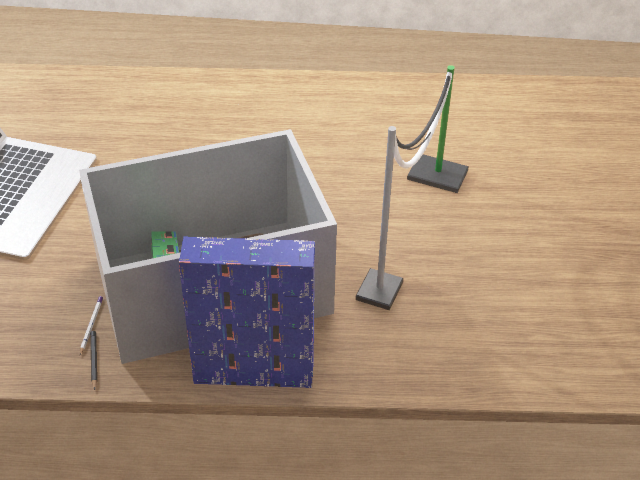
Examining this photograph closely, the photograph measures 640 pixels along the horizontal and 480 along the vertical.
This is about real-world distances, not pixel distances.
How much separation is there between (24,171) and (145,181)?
0.39 meters

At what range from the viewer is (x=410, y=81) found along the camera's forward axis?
2.30 meters

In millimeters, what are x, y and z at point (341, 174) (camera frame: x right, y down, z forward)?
(44, -134, 2069)

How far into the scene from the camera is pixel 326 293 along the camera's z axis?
5.750 feet

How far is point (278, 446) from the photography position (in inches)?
104.07

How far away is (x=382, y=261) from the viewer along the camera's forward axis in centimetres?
177.3

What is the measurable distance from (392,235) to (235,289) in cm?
51.0

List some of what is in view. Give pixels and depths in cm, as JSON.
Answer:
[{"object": "pencil", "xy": [91, 324], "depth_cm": 176.2}]

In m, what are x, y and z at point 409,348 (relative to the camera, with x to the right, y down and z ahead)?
(0.155, 0.187, 1.742)

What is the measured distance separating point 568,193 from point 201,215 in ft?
2.43

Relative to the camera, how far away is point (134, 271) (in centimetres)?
157.2

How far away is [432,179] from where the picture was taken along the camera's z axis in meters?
2.04

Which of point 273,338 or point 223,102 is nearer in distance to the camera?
point 273,338

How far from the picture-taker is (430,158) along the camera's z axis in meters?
2.08

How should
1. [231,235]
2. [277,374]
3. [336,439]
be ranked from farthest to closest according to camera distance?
[336,439] → [231,235] → [277,374]

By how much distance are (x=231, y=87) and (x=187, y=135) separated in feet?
0.63

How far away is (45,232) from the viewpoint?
192.7 cm

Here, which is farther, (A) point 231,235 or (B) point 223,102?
(B) point 223,102
